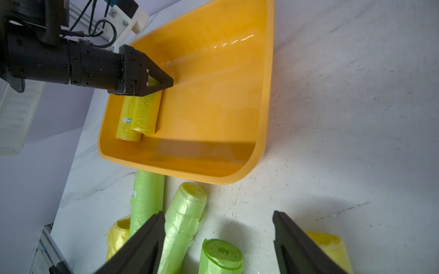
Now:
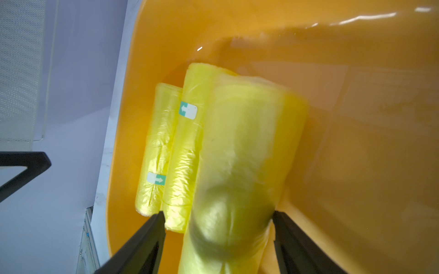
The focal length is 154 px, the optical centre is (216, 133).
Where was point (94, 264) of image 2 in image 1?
[54, 264]
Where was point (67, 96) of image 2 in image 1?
[47, 117]
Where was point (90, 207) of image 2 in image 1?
[49, 224]
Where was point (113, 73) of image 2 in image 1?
[87, 103]
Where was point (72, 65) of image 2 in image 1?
[57, 96]
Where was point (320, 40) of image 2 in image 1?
[182, 63]
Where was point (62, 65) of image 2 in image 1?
[49, 96]
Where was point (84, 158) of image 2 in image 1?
[52, 171]
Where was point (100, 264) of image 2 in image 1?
[63, 255]
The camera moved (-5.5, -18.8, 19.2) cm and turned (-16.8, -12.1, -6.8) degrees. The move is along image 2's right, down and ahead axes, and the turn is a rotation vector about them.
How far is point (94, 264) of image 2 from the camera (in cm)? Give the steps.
Same point in image 1: (54, 264)
Lens distortion: small, but non-square pixels can throw off triangulation
Depth by eye ≈ 41.8 cm
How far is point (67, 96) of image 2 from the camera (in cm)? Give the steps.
Same point in image 1: (47, 117)
Lens distortion: small
With the camera's turn undone = (47, 117) rotated by (16.8, 12.1, 6.8) degrees = (101, 59)
Shift in y = 59 - 96 = -37 px
Pixels from centre = 59 - 133 = -74 px
Depth = (focal length · move down - pixels from centre · move ahead) / shift = (154 · (-18.8) - (-74) · 19.2) / (-37) = (-2895.2 - (-1420.8)) / (-37) = -1474.4 / (-37) = 39.8 cm
